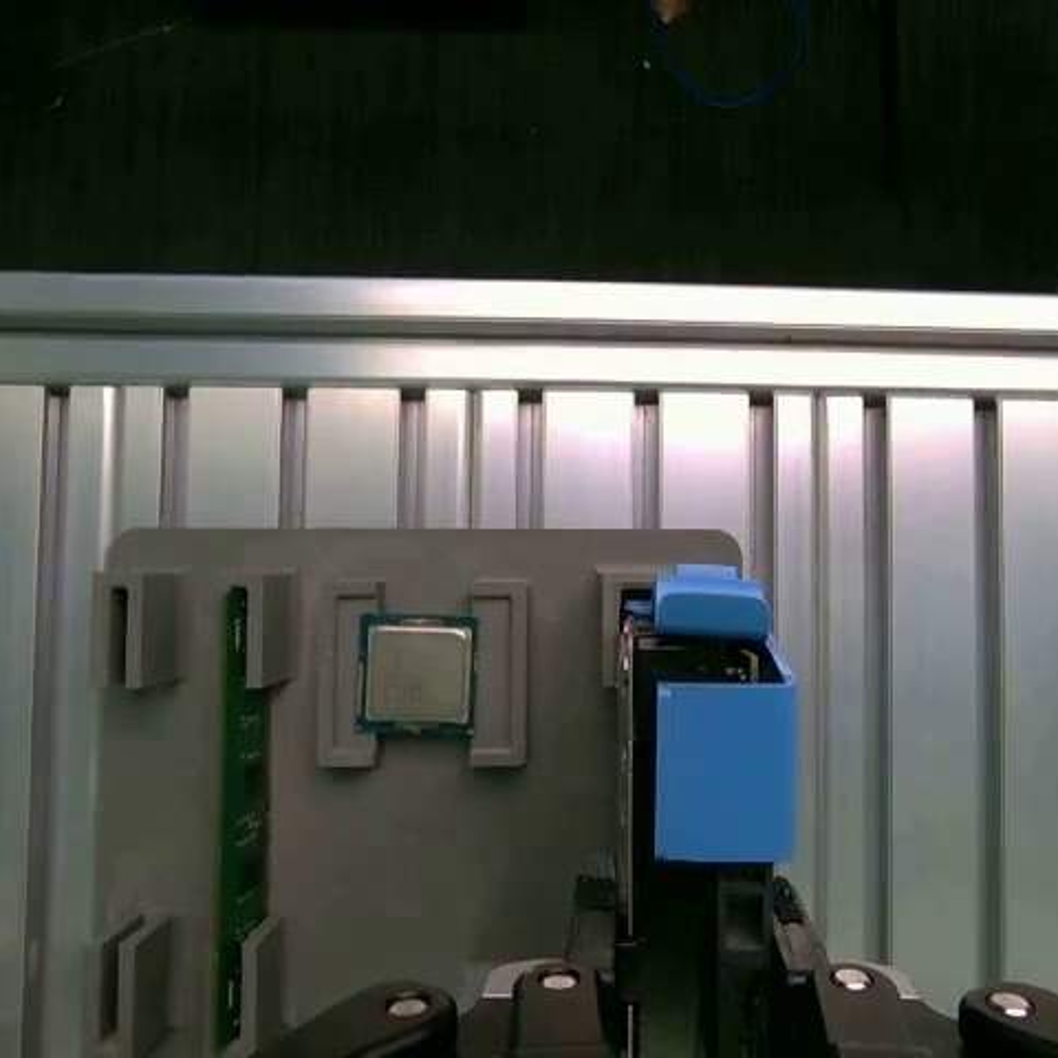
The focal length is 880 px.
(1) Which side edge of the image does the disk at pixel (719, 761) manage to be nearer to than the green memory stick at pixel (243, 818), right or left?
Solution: Right
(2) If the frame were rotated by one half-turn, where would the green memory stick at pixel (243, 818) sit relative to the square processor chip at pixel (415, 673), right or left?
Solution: Right
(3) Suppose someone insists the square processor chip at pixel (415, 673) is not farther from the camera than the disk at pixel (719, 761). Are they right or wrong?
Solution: Wrong
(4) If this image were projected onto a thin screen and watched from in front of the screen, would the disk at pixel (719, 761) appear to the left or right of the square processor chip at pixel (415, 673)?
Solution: Right
